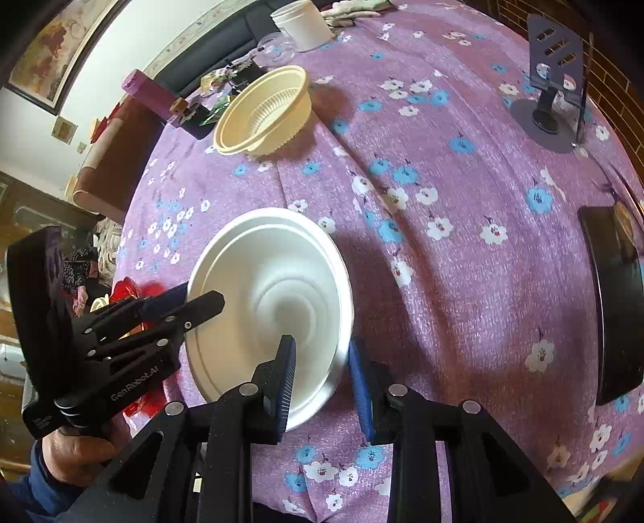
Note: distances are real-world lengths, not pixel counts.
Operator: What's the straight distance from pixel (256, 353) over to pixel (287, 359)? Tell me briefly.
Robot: 10.3cm
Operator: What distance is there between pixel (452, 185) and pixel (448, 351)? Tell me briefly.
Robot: About 13.1cm, straight-line.
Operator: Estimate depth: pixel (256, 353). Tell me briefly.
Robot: Around 19.5cm.
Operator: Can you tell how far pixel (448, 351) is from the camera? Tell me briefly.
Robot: Approximately 14.5cm.
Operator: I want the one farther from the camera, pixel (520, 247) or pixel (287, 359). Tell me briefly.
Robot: Pixel (520, 247), it's more distant.
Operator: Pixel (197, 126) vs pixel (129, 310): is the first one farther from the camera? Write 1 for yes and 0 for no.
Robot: 1
